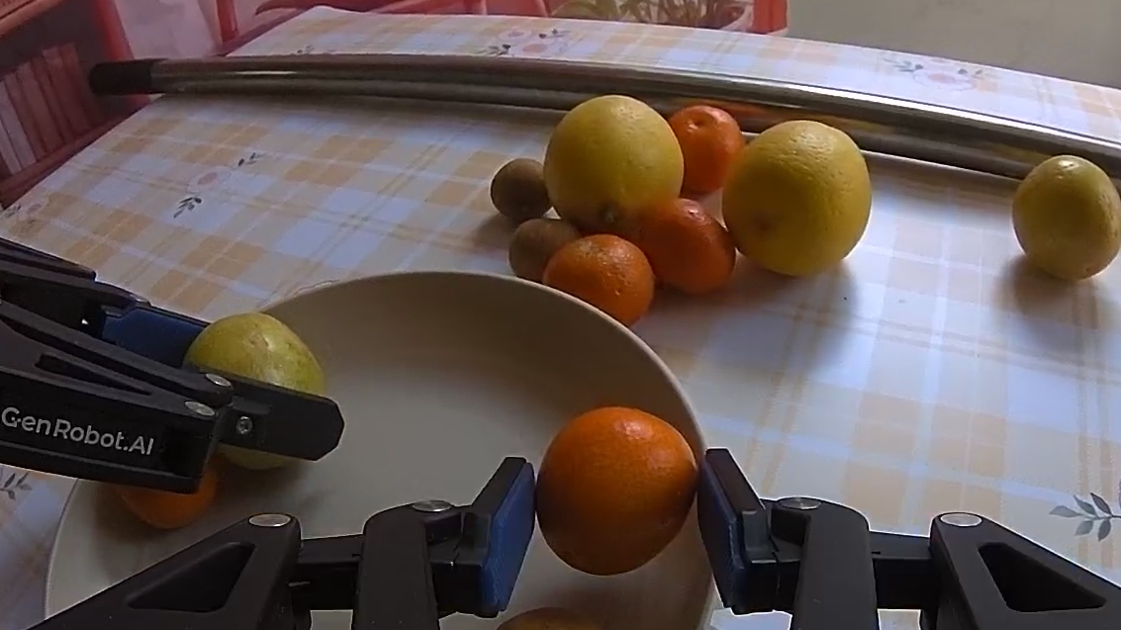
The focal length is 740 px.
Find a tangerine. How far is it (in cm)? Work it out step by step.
Position in the image: (686, 244)
Edge pixels: (662, 202), (713, 289)
Apparent size = √((713 - 662)² + (289 - 202)²) = 101 px
Real size ≈ 3.6 cm
Distance from the camera = focal length × real size / apparent size = 740 × 3.6 / 101 = 26.4 cm
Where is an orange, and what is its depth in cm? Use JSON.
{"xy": [613, 495], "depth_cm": 13.0}
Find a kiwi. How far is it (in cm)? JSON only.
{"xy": [520, 195], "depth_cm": 31.0}
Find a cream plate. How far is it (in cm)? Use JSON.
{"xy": [449, 374], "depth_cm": 24.2}
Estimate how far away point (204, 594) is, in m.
0.074
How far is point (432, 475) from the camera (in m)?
0.214
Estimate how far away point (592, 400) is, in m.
0.221
